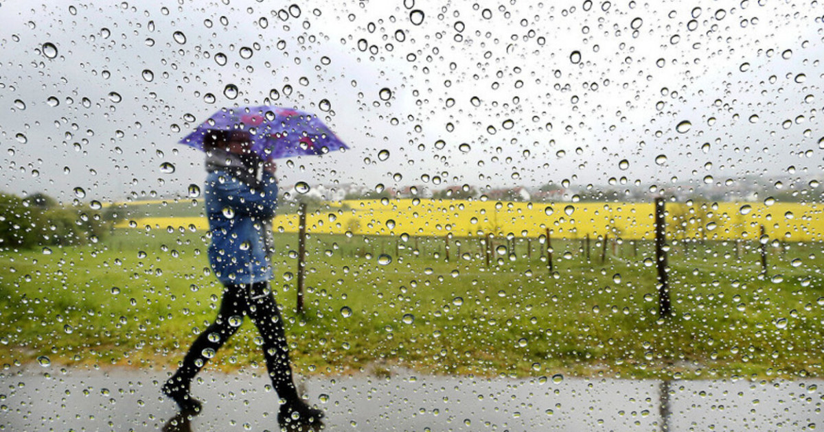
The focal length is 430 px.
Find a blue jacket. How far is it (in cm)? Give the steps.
Location: (239, 227)
Opposite edges: (237, 178), (243, 283)
Size in the image = sqrt((243 - 237)^2 + (283 - 178)^2) = 105 px
True size ≈ 59.0 cm
Distance from the camera = focal length * true size / size in the image = 430 * 59.0 / 105 = 241.6 cm
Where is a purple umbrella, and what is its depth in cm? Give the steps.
Location: (270, 132)
Opposite edges: (178, 141), (347, 148)
Size in the image = sqrt((347 - 178)^2 + (148 - 141)^2) = 169 px
True size ≈ 92.6 cm
Distance from the camera = focal length * true size / size in the image = 430 * 92.6 / 169 = 235.6 cm
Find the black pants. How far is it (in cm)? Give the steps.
Location: (231, 324)
Opposite edges: (199, 334), (285, 338)
Size in the image = sqrt((285 - 199)^2 + (338 - 334)^2) = 86 px
True size ≈ 50.5 cm
Distance from the camera = focal length * true size / size in the image = 430 * 50.5 / 86 = 252.5 cm
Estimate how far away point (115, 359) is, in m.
2.638
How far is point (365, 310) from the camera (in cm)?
256.3
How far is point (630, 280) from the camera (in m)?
2.479
